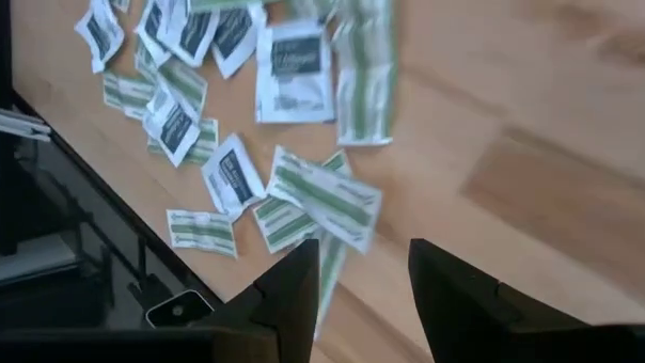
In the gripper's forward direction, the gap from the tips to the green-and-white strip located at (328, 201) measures 9 centimeters.
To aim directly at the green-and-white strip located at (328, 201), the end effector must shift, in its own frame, down.
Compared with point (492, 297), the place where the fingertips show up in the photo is higher.
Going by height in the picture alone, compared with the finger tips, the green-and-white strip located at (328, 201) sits higher.
